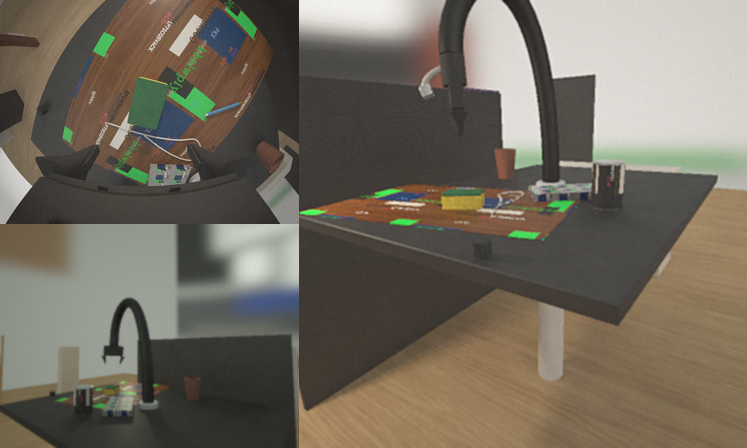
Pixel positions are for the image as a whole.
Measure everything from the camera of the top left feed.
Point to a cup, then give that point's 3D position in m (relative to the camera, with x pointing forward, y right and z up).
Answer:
(269,156), at (0.227, 0.389, -0.143)

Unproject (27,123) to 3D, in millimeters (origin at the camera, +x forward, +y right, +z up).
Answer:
(1100, -1806, -162)

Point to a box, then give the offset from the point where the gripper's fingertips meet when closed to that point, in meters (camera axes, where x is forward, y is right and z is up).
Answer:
[167, 174], offset (0.203, 0.058, -0.143)

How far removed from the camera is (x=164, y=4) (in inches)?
7.35

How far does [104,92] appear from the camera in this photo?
0.839 ft

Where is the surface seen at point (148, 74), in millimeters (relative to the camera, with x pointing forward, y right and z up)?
(242, -3, 78)

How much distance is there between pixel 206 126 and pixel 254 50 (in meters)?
0.256

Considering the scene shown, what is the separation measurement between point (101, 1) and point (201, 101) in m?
1.172

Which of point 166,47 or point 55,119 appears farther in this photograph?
point 55,119

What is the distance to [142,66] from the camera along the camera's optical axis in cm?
23.6

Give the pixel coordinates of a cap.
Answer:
[42, 110]

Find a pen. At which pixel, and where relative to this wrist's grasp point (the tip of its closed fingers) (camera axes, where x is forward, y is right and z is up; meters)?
(223, 109), offset (0.153, 0.186, 0.040)

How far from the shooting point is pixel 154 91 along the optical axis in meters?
0.213

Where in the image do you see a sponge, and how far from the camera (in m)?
(147,103), 0.220 m

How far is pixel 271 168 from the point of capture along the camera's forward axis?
8.88 inches

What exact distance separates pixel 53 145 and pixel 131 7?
1.590 feet

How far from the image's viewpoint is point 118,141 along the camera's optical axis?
29.5cm

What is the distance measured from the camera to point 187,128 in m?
0.279

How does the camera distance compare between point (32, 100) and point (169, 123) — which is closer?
point (169, 123)

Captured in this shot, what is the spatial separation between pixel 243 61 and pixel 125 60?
291 mm

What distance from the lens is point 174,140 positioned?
286mm
